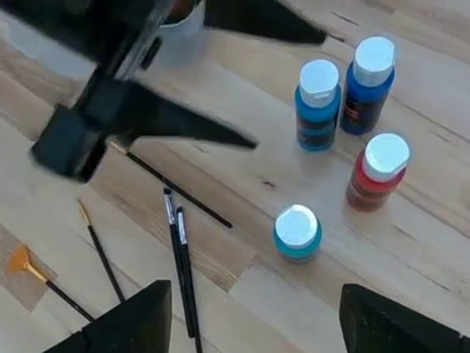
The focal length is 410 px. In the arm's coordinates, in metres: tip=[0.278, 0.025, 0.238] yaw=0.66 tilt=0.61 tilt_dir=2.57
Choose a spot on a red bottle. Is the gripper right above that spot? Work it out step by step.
Red bottle: at (379, 168)
Where the gripper would land: (301, 311)
Error right in the picture ~ 0.057 m
Error up in the picture ~ 0.088 m
Picture right, in the arm's axes = (cos(yaw), sin(yaw)) = (cos(0.66), sin(0.66)) = (0.790, 0.613)
Picture up, in the arm's axes = (-sin(yaw), cos(yaw)) = (-0.613, 0.790)
Move = error right * picture right + error up * picture up = 0.057 * (0.790, 0.613) + 0.088 * (-0.613, 0.790) = (-0.009, 0.104) m
New position = tip + move = (0.278, 0.025) + (-0.009, 0.104) = (0.269, 0.129) m
Length of the move = sqrt((-0.009)**2 + 0.104**2) = 0.104 m
Lined up (within 0.02 m)? 0.104 >= 0.02, so no
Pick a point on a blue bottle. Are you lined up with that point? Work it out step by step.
Blue bottle: at (318, 92)
Where the gripper would land: (301, 311)
Error right in the picture ~ 0.022 m
Error up in the picture ~ 0.145 m
Picture right, in the arm's axes = (cos(yaw), sin(yaw)) = (cos(0.66), sin(0.66)) = (0.790, 0.613)
Picture up, in the arm's axes = (-sin(yaw), cos(yaw)) = (-0.613, 0.790)
Move = error right * picture right + error up * picture up = 0.022 * (0.790, 0.613) + 0.145 * (-0.613, 0.790) = (-0.072, 0.128) m
New position = tip + move = (0.278, 0.025) + (-0.072, 0.128) = (0.206, 0.153) m
Length of the move = sqrt((-0.072)**2 + 0.128**2) = 0.147 m
Lined up (within 0.02 m)? 0.147 >= 0.02, so no
